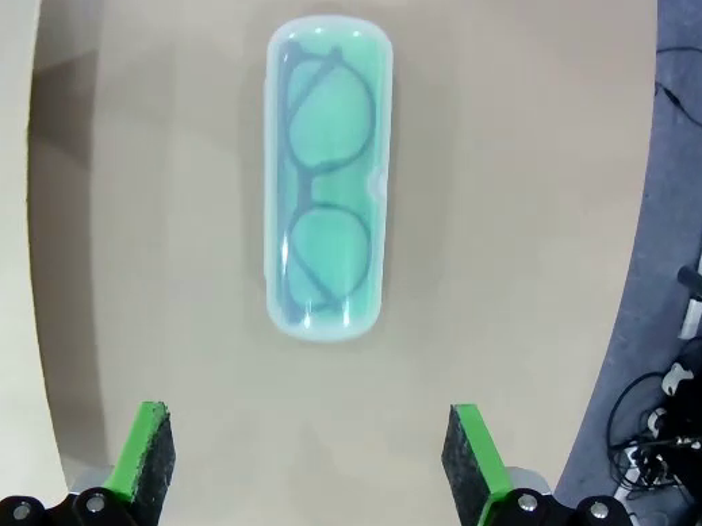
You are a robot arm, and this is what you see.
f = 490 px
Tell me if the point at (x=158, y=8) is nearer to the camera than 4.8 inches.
no
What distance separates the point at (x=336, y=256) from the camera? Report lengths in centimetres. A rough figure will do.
In this image, the depth of the point at (x=336, y=256) is roughly 25 centimetres.
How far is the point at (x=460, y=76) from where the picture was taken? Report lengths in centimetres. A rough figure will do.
The point at (x=460, y=76) is at a depth of 25 centimetres.
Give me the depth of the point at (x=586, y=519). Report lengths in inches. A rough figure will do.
The point at (x=586, y=519) sits 3 inches from the camera.
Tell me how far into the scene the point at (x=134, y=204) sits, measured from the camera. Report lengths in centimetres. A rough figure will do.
Along the camera's viewing axis, the point at (x=134, y=204) is 26 centimetres out.
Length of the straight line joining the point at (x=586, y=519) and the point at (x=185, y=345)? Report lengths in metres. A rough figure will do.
The point at (x=586, y=519) and the point at (x=185, y=345) are 0.25 metres apart.
